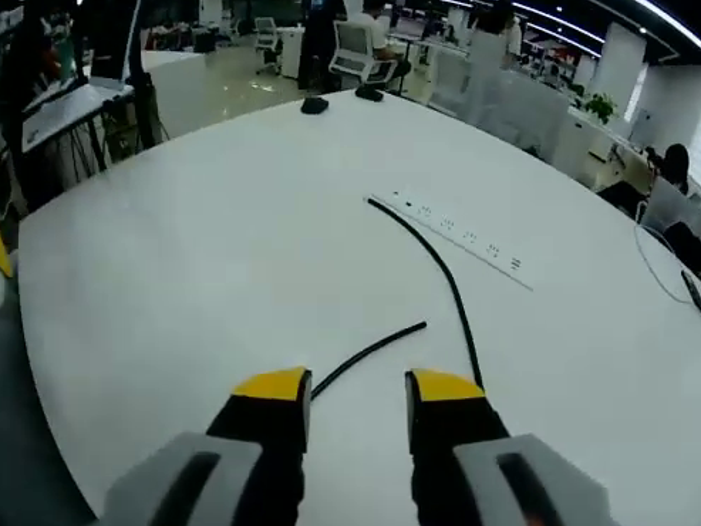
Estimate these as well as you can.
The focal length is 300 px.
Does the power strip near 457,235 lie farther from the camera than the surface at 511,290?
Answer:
yes
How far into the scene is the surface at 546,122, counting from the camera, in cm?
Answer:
around 88.6cm
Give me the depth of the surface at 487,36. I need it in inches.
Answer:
around 67.4in
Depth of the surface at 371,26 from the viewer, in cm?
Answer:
around 188.5cm
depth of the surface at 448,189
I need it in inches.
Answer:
around 20.6in
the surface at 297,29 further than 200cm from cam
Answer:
yes
